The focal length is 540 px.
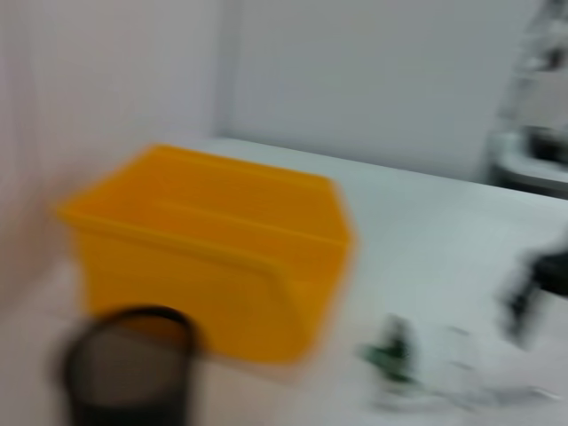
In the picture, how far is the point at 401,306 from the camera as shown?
527 millimetres

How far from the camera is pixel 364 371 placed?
0.454 metres

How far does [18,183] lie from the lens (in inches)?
16.53

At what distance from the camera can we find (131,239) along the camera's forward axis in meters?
0.423

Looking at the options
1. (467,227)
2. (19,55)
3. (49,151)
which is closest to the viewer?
(19,55)

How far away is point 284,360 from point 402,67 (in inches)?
17.97

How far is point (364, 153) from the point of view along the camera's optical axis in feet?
2.638

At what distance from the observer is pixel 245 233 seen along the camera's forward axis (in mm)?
539

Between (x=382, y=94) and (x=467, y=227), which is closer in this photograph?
(x=467, y=227)

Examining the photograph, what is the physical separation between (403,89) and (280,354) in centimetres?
45.0

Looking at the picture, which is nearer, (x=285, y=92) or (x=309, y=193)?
(x=309, y=193)

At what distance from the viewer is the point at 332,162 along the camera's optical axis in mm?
794

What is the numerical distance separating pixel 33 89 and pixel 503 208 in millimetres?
558

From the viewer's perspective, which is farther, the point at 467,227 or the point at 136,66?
the point at 467,227

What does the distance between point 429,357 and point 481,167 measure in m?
0.386

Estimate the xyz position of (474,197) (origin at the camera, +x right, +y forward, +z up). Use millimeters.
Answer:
(258, 716, 24)

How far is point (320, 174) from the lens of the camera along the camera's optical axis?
2.502 ft

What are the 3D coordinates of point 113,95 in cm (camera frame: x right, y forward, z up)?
(-14.9, 49.2, 10.9)

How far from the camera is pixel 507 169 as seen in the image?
76.3 cm

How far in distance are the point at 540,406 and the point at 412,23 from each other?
0.481 metres

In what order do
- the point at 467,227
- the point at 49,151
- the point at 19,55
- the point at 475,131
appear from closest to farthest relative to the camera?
the point at 19,55, the point at 49,151, the point at 467,227, the point at 475,131

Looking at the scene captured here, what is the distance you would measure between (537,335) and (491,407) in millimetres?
109

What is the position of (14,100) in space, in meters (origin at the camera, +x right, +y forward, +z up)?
(-0.190, 0.393, 0.083)
